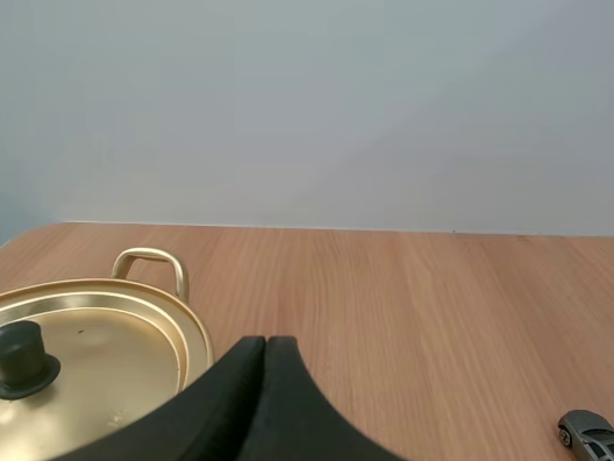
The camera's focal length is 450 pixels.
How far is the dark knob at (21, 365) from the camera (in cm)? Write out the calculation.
True size ~ 3.4 cm
Edge pixels: (8, 324), (31, 394)
Size in pixels = sqrt((31 - 8)**2 + (394 - 324)**2) = 74 px
Depth = focal length * true size / size in pixels = 450 * 3.4 / 74 = 20.7 cm
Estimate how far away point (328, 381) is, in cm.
30.7
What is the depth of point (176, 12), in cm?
40.4
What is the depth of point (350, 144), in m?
0.460
